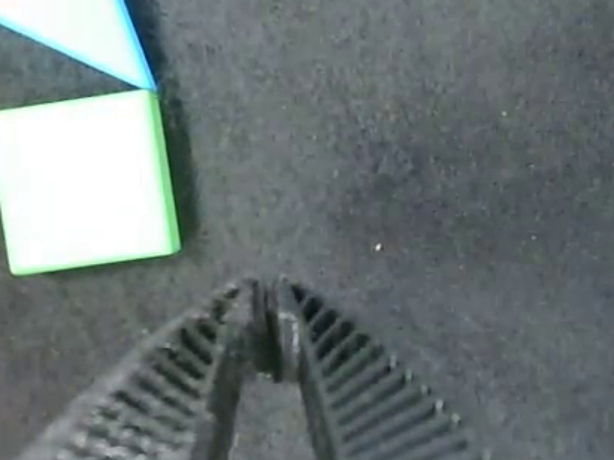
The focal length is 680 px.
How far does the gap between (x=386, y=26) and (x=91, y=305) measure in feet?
0.296

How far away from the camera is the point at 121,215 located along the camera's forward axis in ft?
0.472

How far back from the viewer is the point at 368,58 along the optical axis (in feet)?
0.479

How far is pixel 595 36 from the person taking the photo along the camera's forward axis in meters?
0.142

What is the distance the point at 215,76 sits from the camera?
14.9cm

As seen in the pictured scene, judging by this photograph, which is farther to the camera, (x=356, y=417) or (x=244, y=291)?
(x=244, y=291)

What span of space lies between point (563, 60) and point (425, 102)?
3.1 centimetres

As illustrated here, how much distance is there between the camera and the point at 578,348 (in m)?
0.148

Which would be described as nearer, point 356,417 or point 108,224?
point 356,417

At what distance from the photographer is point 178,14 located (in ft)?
0.486

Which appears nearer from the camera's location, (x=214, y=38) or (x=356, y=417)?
(x=356, y=417)

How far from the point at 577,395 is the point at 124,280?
4.07 inches

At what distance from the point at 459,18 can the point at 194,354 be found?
9.0cm

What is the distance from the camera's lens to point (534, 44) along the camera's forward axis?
0.143 meters

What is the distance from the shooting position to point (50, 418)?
158 millimetres

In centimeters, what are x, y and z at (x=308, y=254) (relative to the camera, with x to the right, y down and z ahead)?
(0.0, 0.5, 15.1)

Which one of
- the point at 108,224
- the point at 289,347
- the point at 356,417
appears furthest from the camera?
the point at 108,224

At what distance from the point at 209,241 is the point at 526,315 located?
0.072 metres

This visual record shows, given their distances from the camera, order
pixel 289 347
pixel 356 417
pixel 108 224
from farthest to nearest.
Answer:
1. pixel 108 224
2. pixel 289 347
3. pixel 356 417

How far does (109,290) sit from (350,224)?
0.184 feet

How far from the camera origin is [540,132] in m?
0.145

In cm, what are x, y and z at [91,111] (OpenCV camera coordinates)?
(-4.5, -2.5, 14.2)

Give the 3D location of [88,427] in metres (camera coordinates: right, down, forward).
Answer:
(-0.029, 0.026, 0.091)
